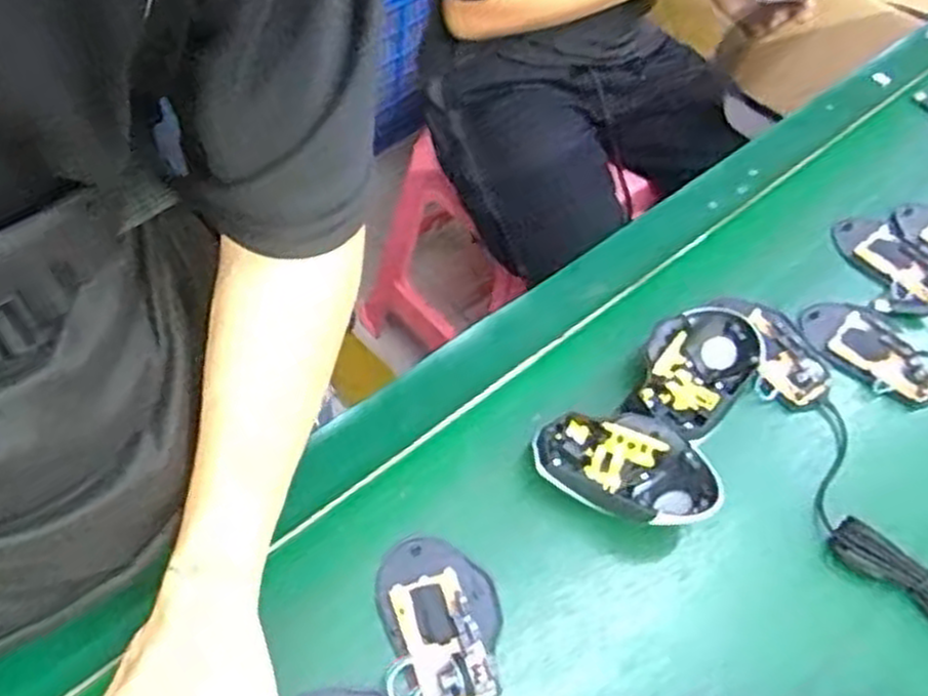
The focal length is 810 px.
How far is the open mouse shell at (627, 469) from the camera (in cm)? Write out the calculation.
Edge pixels: (531, 440), (724, 495)
Real span ≈ 14.0 cm
Span in the image = sqrt((724 - 531)^2 + (495 - 440)^2) = 201 px
Distance = focal length * real span / span in the image = 810 * 14.0 / 201 = 56.4 cm
